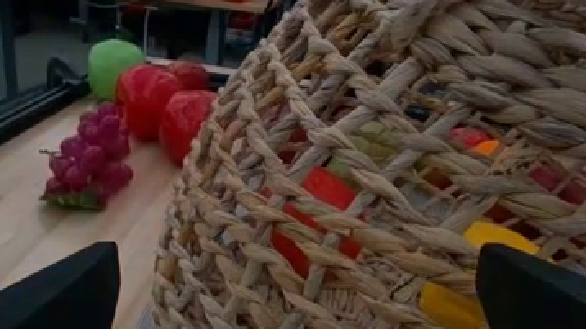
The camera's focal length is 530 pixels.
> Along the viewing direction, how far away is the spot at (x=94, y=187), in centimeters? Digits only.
43.8
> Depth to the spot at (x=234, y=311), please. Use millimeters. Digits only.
200
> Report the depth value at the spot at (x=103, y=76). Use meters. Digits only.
0.663
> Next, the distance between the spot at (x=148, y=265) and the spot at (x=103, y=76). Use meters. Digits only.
0.367
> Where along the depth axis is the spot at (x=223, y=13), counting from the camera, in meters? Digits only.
2.197
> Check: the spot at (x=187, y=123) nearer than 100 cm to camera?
yes
